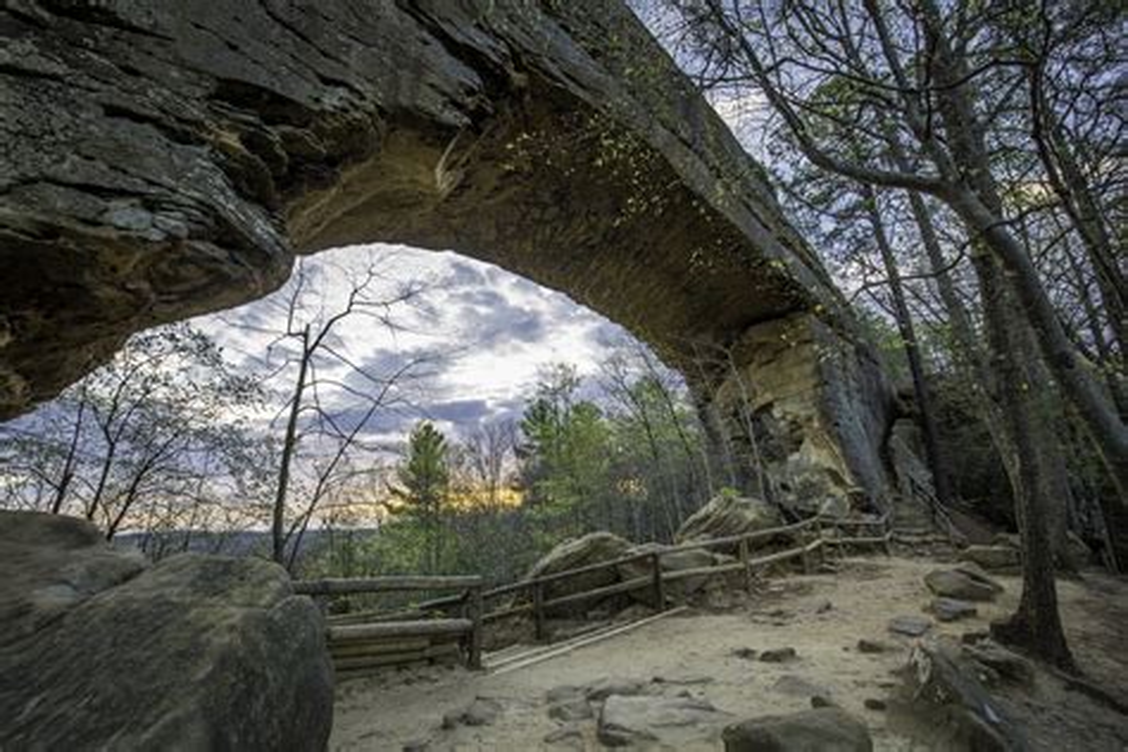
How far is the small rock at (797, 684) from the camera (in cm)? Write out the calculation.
Edges: (773, 682), (829, 694)
Actual span ≈ 37.3 cm
Span in the image = sqrt((829 - 773)^2 + (694 - 682)^2) = 57 px
Focal length ≈ 550 px
Depth = focal length * actual span / span in the image = 550 * 37.3 / 57 = 359.9 cm
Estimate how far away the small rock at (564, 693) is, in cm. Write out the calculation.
Edges: (544, 695), (584, 691)
Actual span ≈ 28.6 cm
Span in the image = sqrt((584 - 544)^2 + (695 - 691)^2) = 40 px
Depth = focal length * actual span / span in the image = 550 * 28.6 / 40 = 393.2 cm
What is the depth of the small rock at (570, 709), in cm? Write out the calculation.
Edges: (547, 712), (593, 708)
Actual span ≈ 29.9 cm
Span in the image = sqrt((593 - 547)^2 + (712 - 708)^2) = 46 px
Depth = focal length * actual span / span in the image = 550 * 29.9 / 46 = 357.5 cm
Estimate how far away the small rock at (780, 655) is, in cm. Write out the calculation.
Edges: (758, 658), (796, 653)
Actual span ≈ 31.2 cm
Span in the image = sqrt((796 - 758)^2 + (658 - 653)^2) = 38 px
Depth = focal length * actual span / span in the image = 550 * 31.2 / 38 = 451.6 cm
